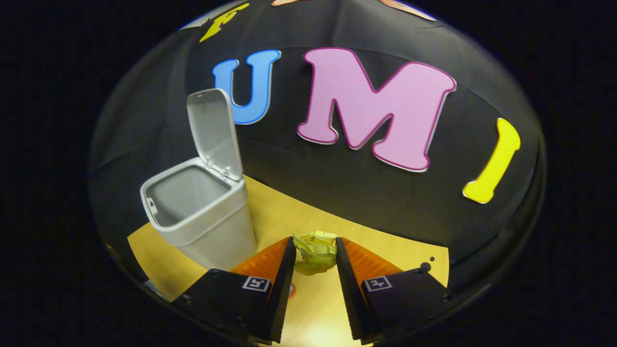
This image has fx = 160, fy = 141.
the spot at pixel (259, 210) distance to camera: 55.2 centimeters
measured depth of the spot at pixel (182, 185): 32.0 centimeters
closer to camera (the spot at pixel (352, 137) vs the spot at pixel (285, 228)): the spot at pixel (352, 137)
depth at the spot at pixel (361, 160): 36.6 centimeters
